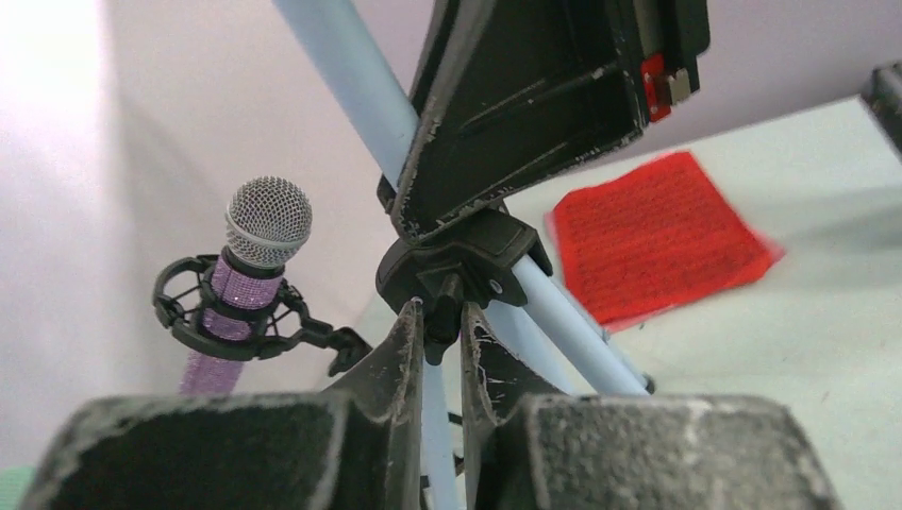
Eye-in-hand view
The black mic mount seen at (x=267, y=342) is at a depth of 303mm.
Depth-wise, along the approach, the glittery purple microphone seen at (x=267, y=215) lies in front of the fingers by 106mm.
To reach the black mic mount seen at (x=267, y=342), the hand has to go left.
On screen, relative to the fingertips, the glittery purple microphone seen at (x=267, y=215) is higher.
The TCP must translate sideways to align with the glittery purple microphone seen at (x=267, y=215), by 106mm left.
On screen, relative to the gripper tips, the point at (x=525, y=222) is higher.
